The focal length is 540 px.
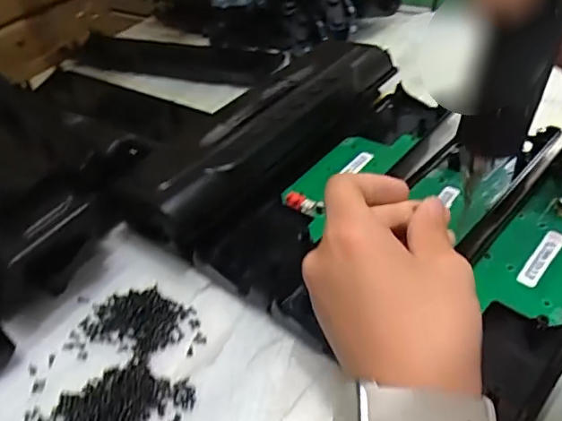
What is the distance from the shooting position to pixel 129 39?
0.628 meters

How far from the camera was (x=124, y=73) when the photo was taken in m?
0.573

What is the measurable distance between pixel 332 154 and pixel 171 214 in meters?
0.144

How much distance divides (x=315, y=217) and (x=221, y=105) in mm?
181

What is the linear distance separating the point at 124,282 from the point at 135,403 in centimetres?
8.6

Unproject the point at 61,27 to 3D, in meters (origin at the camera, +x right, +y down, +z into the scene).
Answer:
(-0.472, -0.394, 1.161)

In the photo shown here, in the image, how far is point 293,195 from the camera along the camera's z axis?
366 millimetres

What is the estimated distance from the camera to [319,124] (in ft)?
1.288

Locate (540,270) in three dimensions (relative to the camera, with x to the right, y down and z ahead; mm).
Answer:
(149, 34, 306)

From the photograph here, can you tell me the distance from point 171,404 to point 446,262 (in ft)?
0.515

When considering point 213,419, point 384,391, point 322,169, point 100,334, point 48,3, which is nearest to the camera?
point 384,391

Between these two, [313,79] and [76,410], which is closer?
[76,410]

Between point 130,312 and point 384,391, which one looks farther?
point 130,312

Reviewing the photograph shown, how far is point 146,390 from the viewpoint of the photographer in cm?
28.3

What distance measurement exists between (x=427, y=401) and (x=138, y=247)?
235 mm

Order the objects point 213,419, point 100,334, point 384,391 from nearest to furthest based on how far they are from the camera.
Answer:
point 384,391, point 213,419, point 100,334

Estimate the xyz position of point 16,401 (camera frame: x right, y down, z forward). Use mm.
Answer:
(-139, 100, 284)

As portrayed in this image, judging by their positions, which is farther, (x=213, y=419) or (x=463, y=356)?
(x=213, y=419)

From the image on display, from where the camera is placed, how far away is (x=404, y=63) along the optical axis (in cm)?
54.9

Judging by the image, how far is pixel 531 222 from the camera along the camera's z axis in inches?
13.10

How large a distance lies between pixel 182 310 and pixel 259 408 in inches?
3.19

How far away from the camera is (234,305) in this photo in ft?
1.054

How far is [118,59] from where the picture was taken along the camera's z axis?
0.593m
